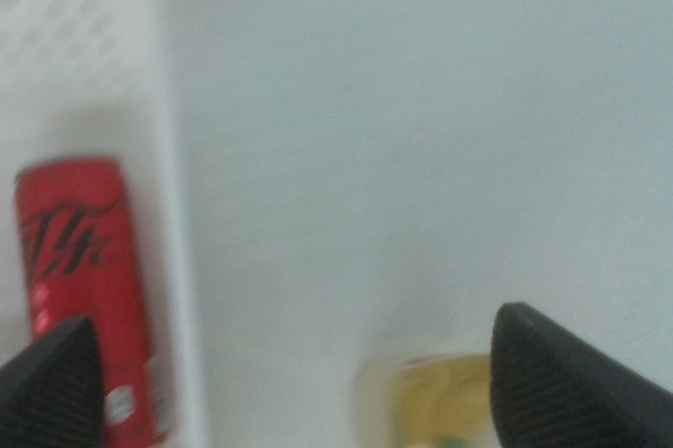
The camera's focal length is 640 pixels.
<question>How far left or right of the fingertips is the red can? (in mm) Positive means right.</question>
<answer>-84</answer>
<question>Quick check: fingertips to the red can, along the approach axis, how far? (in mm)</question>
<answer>139</answer>
